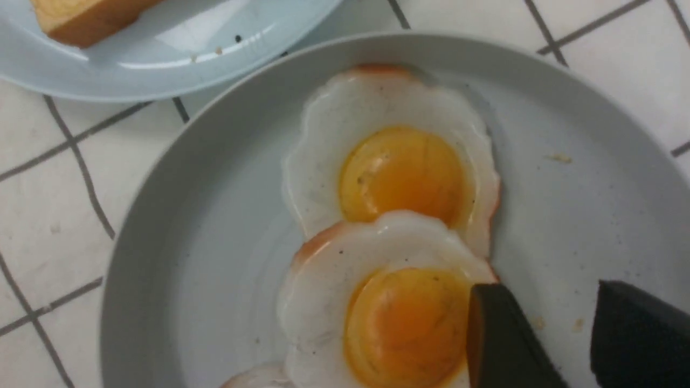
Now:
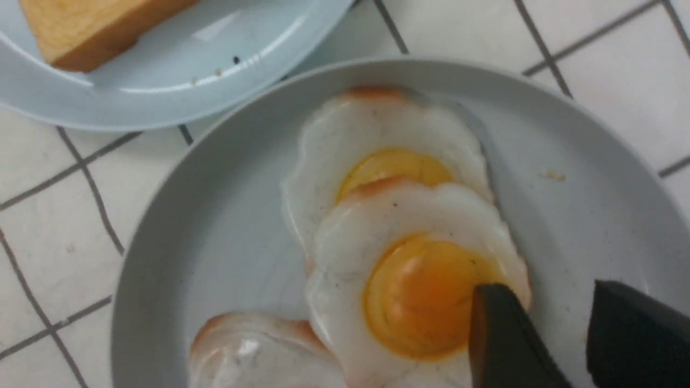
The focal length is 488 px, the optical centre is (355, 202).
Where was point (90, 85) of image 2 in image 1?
[87, 60]
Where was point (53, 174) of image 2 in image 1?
[42, 151]
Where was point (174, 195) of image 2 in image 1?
[171, 170]
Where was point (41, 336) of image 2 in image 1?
[21, 323]
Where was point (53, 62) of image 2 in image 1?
[50, 32]
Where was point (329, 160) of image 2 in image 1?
[332, 137]
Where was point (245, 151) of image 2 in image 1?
[245, 128]
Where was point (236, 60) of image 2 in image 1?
[238, 39]
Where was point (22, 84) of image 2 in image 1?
[15, 56]
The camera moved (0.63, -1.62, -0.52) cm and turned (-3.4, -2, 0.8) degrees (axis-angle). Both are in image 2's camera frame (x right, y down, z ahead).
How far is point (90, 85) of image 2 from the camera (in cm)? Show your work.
Match in image 1: (87, 60)
Lens distortion: small
Corrected for the turn = (87, 60) rotated by (3.4, 2, -0.8) degrees = (102, 35)
Parallax in y = 35 − 85 = -50 px
Pixels from centre = 35 − 202 = -167 px
Depth = (focal length × move down − pixels from centre × move ahead) / parallax = (488 × (-1.62) − (-167) × (-0.52)) / (-50) = (-790.56 − 86.84) / (-50) = -877.4 / (-50) = 17.5 cm
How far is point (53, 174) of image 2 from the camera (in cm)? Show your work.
Match in image 1: (42, 151)
Lens distortion: small
Corrected for the turn = (42, 151) rotated by (3.4, 2, -0.8) degrees = (62, 127)
Parallax in y = 127 − 174 = -47 px
Pixels from centre = 127 − 202 = -75 px
Depth = (focal length × move down − pixels from centre × move ahead) / parallax = (488 × (-1.62) − (-75) × (-0.52)) / (-47) = (-790.56 − 39) / (-47) = -829.56 / (-47) = 17.7 cm
